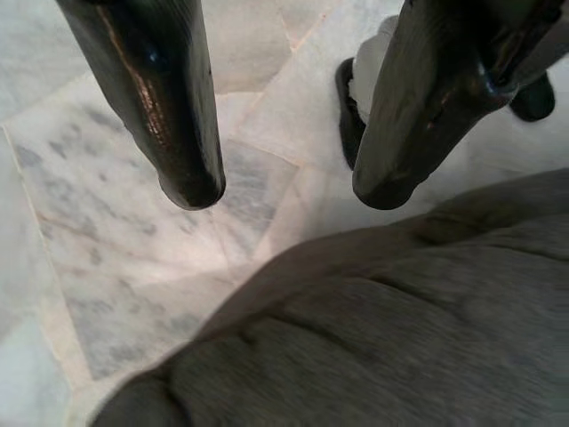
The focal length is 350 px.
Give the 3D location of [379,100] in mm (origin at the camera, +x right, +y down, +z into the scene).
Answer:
(22, -27, 84)

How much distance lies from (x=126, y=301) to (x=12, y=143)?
35.3 centimetres

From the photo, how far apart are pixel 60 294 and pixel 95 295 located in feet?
0.22

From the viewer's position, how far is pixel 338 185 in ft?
2.01

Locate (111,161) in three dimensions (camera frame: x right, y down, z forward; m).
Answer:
(-0.314, -0.090, 0.627)

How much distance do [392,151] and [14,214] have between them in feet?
2.52

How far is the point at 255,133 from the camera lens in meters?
0.61

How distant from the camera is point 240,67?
60.5 centimetres

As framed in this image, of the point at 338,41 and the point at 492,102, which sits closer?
the point at 492,102

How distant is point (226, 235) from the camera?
2.059 feet

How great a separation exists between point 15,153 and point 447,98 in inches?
30.68

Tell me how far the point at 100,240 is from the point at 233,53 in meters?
0.41

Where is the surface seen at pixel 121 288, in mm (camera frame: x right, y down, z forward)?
(-303, 140, 641)

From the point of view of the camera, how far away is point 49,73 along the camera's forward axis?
62.2 cm

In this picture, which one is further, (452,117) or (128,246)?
(128,246)

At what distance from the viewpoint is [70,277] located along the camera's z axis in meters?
0.64

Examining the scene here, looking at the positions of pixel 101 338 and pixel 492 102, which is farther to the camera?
pixel 101 338

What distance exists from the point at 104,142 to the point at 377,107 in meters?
0.65

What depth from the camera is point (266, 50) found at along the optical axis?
0.60 metres

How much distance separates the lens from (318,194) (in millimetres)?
616

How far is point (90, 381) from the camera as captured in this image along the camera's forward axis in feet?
2.15
